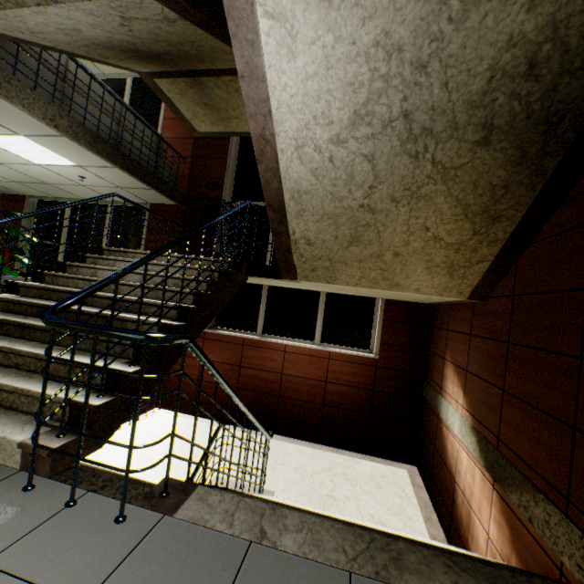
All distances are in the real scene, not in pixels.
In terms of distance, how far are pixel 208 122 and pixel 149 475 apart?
23.2 feet

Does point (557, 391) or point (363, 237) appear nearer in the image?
point (557, 391)

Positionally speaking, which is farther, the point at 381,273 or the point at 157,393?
the point at 157,393

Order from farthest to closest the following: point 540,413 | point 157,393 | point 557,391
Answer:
point 157,393 → point 540,413 → point 557,391

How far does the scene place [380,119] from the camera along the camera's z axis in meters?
2.28

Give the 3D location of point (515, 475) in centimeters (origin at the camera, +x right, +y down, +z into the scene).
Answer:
(202, 166, 264)

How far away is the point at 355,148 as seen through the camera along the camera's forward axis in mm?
2510

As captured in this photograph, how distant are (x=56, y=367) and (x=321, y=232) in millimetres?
2850

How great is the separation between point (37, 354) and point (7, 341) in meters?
0.57

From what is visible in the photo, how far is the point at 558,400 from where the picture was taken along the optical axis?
226 cm

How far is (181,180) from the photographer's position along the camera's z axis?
24.2 ft

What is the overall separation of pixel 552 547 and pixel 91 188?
920 centimetres

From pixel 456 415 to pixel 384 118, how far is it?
3.94 meters

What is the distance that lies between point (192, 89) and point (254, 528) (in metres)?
6.82

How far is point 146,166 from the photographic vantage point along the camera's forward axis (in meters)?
6.23

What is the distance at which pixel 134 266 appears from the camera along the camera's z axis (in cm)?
234

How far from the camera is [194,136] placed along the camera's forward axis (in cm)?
736

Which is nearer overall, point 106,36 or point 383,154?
point 383,154

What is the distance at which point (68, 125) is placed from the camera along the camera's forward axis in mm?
4203

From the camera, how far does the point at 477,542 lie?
3205 mm

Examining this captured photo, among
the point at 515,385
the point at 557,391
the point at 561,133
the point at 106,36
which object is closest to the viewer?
the point at 561,133

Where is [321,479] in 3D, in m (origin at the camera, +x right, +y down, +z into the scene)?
(0.51, 3.25, 5.07)

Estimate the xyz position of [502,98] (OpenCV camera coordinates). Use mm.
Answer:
(1450, -1337, 2014)
